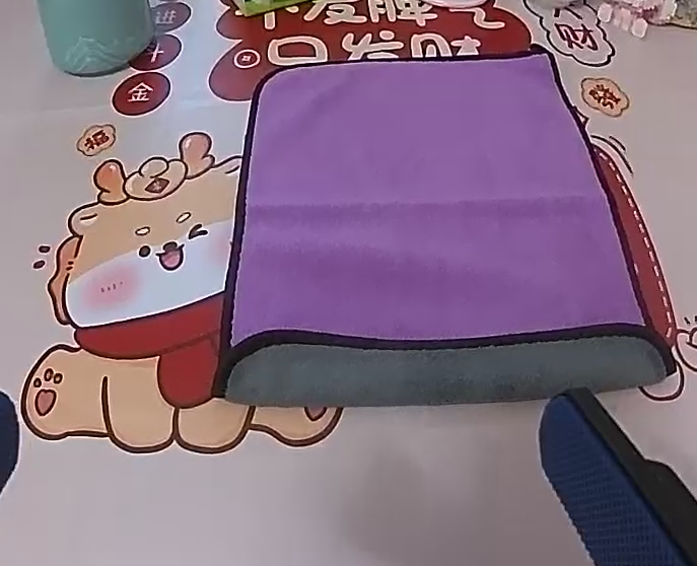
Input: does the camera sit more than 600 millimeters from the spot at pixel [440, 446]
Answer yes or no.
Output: No.
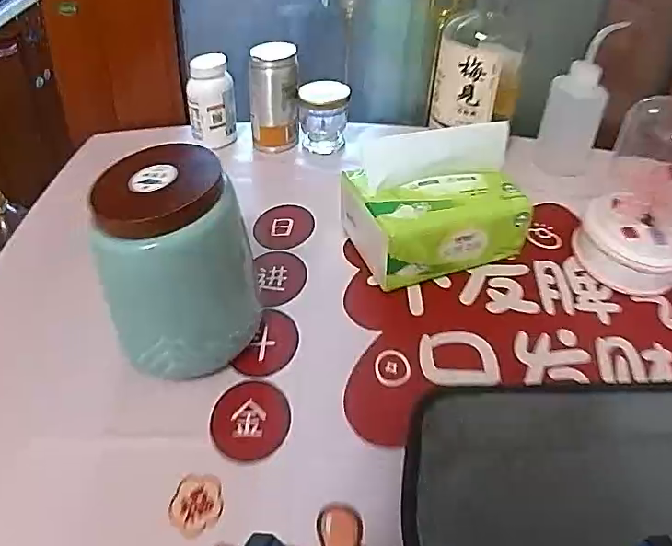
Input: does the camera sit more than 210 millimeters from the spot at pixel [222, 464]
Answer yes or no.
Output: Yes.
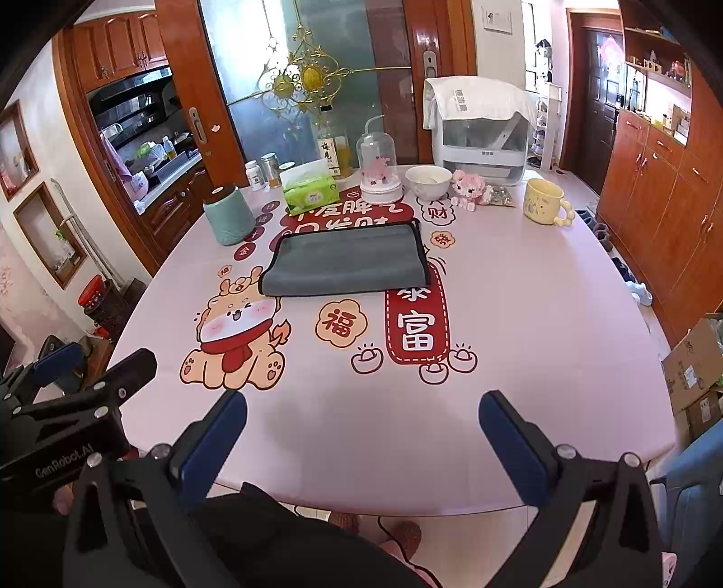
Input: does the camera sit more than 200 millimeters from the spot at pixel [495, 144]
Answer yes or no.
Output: Yes.
